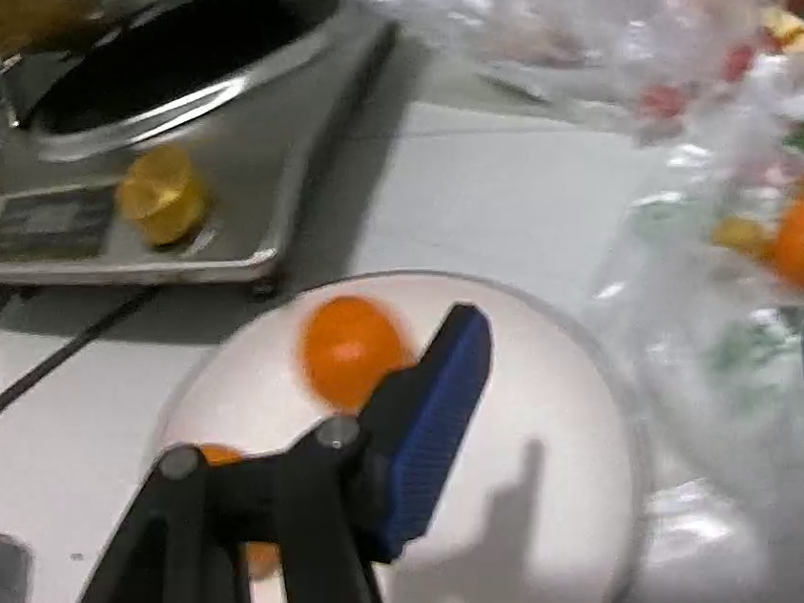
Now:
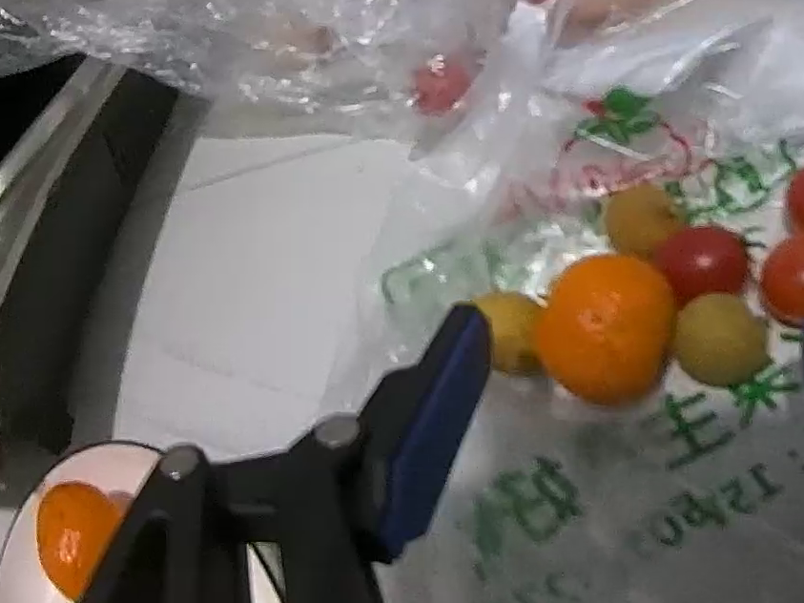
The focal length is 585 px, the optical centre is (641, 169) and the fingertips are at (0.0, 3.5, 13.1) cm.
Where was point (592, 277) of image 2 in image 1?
out of view
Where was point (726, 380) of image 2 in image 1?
out of view
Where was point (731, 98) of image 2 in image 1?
out of view
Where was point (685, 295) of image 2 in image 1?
out of view
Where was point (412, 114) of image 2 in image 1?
[643, 117]
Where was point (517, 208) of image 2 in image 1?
[741, 180]
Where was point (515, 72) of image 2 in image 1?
[753, 95]
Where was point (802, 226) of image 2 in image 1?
out of view
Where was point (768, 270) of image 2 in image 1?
out of view
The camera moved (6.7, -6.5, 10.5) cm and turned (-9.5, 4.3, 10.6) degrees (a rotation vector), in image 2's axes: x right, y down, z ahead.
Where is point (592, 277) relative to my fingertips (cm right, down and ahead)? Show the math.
Match in image 1: out of view, so can't triangulate
Depth by eye ≈ 15.0 cm
Right of the camera = (x − centre x) × depth ÷ focal length = (592 − 641) × 15.0 ÷ 585 = -1.3 cm
Down from the camera = (y − centre y) × depth ÷ focal length = (277 − 169) × 15.0 ÷ 585 = 2.8 cm
Offset = (right, down, depth) − fingertips = (-1.3, 2.8, 15.0) − (0.0, 3.5, 13.1) = (-1.3, -0.7, 1.9) cm
Between the fingers? no
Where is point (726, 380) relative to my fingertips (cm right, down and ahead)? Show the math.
Match in image 1: out of view, so can't triangulate
Depth by eye ≈ 15.4 cm
Right of the camera ≈ 2.4 cm
Down from the camera ≈ 5.8 cm
Offset = (right, down, depth) − fingertips = (2.4, 5.8, 15.4) − (0.0, 3.5, 13.1) = (2.4, 2.3, 2.3) cm
Between the fingers? no
